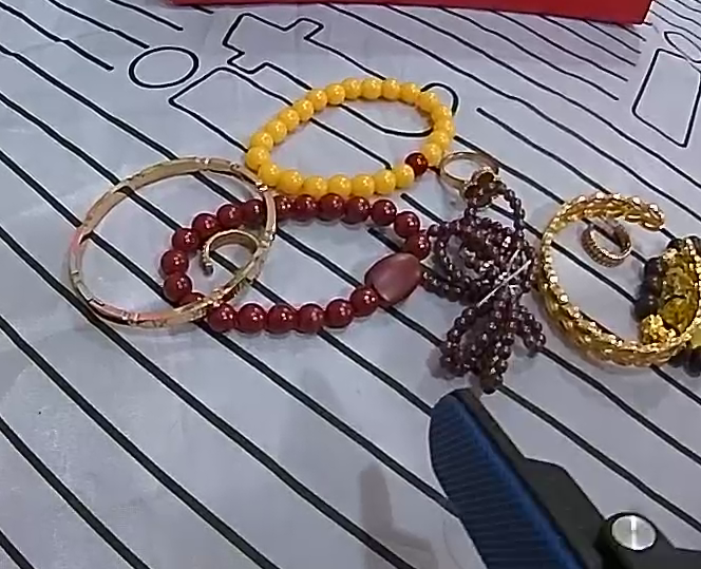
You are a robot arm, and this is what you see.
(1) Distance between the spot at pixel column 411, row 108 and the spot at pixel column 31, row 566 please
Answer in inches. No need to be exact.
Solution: 7
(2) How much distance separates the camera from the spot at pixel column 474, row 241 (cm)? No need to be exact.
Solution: 19
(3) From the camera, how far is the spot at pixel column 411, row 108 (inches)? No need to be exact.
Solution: 9
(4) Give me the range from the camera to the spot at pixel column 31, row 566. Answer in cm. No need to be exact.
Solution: 12
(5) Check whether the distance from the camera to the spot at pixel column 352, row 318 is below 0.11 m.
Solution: no
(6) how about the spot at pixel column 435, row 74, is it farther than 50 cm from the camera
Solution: no
